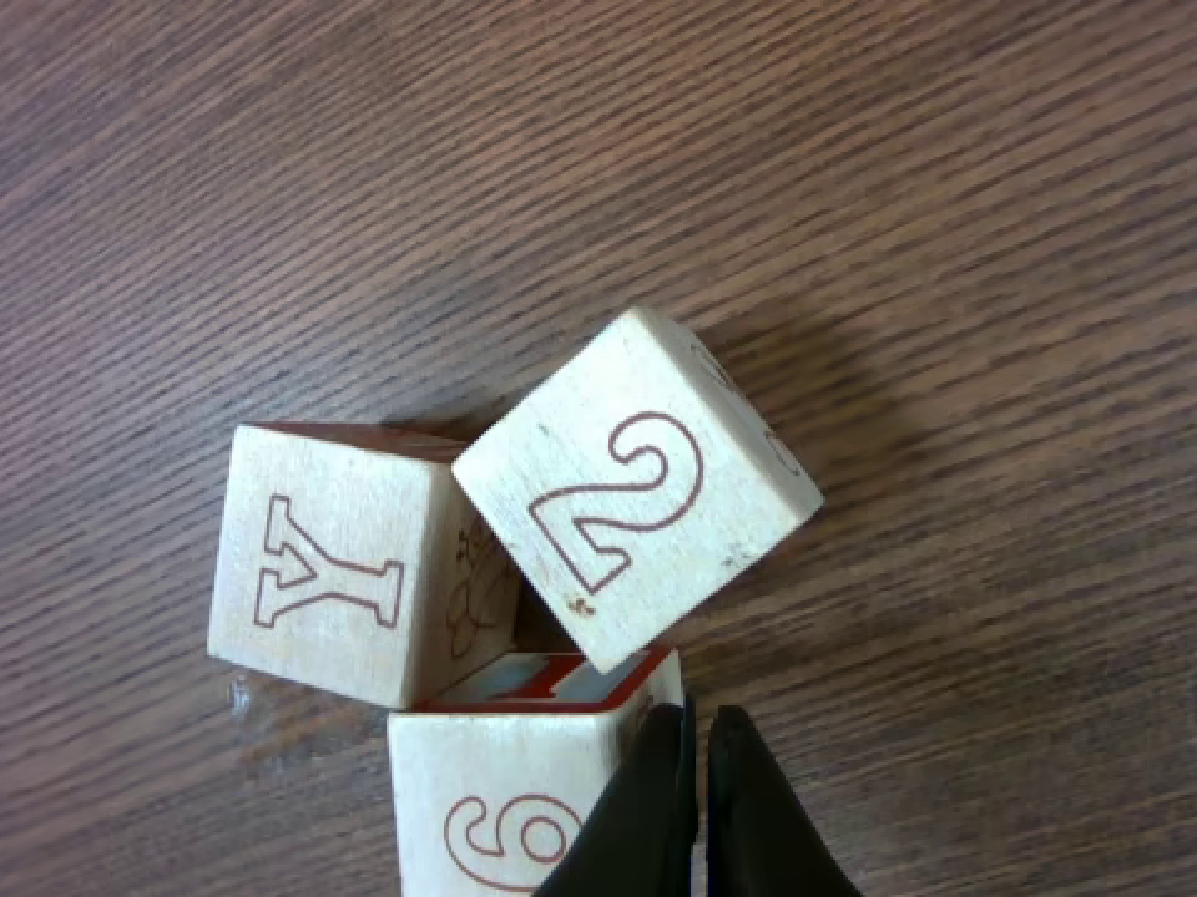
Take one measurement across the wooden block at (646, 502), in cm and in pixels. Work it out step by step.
Real size ≈ 3.0 cm
Opposite edges: (547, 379), (717, 591)
Apparent size = √((717 − 547)² + (591 − 379)²) = 272 px
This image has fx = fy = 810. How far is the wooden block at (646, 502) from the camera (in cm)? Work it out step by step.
Distance = focal length × real size / apparent size = 810 × 3.0 / 272 = 8.9 cm
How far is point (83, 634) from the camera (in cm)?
14.3
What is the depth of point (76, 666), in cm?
14.4
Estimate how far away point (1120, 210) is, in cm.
10.5
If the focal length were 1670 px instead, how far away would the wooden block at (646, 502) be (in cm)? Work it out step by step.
Distance = focal length × real size / apparent size = 1670 × 3.0 / 272 = 18.4 cm
